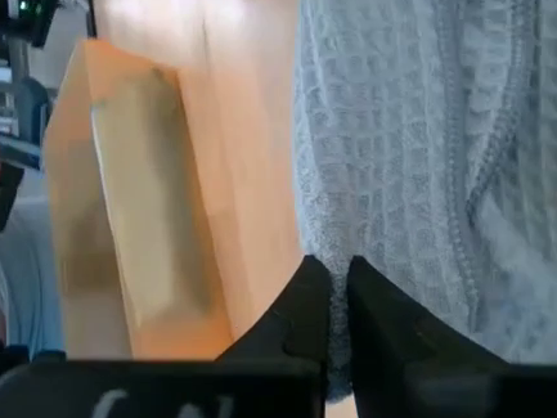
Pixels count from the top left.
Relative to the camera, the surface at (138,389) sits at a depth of 3.5 centimeters.
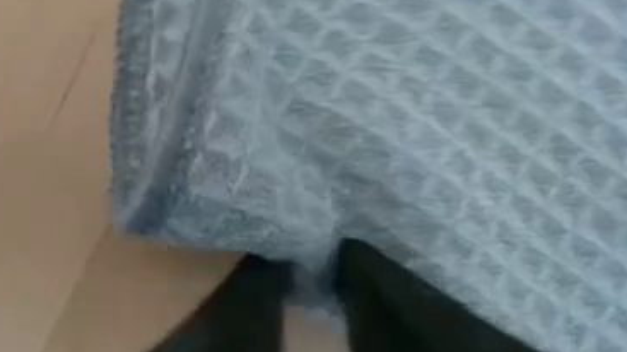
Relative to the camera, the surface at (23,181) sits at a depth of 10.0 centimeters.
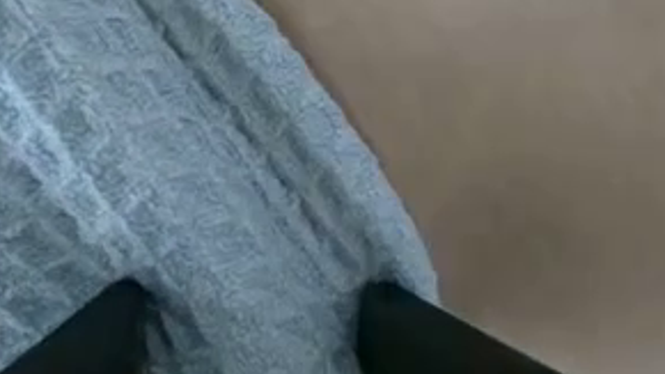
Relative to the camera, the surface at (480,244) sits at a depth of 10.5 centimeters.
